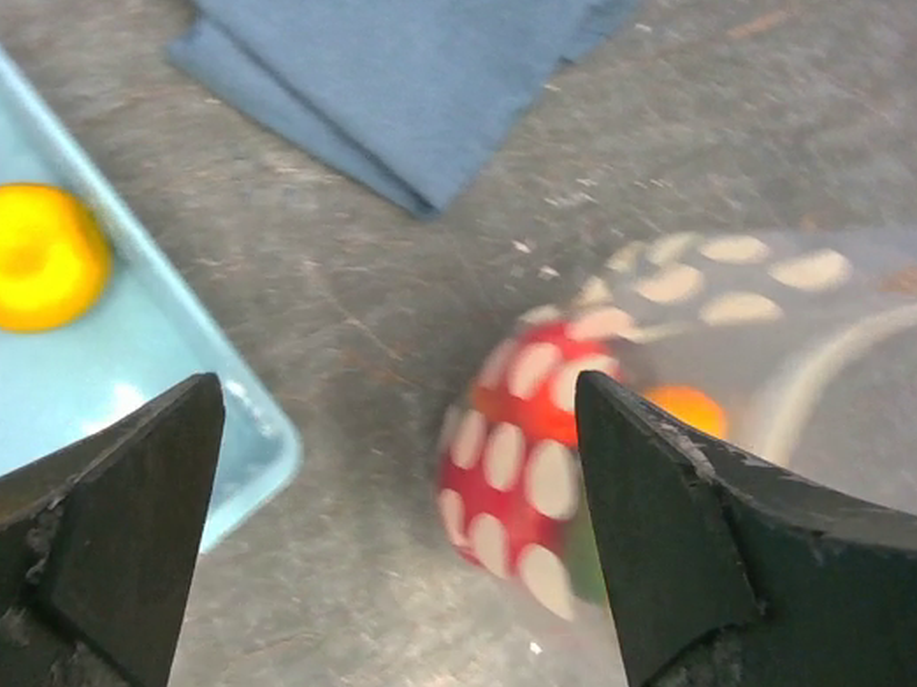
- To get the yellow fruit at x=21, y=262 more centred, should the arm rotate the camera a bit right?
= no
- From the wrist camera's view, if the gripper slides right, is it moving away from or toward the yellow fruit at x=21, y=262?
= away from
